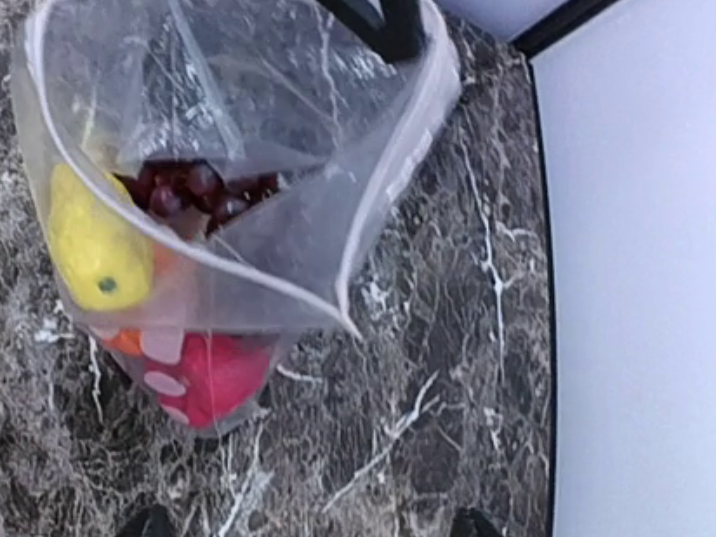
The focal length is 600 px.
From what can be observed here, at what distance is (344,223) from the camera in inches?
6.90

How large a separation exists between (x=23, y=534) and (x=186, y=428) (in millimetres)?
140

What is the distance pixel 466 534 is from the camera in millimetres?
90

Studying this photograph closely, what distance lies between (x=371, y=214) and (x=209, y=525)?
0.32 metres

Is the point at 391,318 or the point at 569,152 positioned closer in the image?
the point at 391,318

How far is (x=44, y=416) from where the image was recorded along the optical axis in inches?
13.80

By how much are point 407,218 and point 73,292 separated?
0.39 meters

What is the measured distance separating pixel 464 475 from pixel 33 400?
380 millimetres

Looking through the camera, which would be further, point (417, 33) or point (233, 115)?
point (233, 115)

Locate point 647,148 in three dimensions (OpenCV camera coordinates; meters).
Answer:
(0.337, -0.133, 0.625)

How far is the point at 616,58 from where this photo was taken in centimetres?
68.6

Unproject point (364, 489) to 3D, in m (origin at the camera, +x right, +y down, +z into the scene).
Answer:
(0.007, 0.183, 0.472)

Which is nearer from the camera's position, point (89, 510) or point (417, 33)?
point (417, 33)

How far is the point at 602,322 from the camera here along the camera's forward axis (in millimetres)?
633

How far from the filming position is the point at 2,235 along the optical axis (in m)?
0.36

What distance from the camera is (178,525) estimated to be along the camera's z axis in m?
0.38

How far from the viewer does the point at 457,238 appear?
0.60 m

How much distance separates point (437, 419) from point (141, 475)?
26.9cm

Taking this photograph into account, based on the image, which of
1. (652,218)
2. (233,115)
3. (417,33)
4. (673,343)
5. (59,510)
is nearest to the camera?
(417,33)

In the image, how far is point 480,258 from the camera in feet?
2.02

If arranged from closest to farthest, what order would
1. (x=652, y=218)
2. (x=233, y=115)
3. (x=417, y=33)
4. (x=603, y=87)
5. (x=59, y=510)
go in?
(x=417, y=33)
(x=233, y=115)
(x=59, y=510)
(x=652, y=218)
(x=603, y=87)

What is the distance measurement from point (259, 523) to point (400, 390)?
0.17 meters

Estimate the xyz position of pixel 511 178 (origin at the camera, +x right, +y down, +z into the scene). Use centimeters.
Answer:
(18.2, -10.5, 68.1)
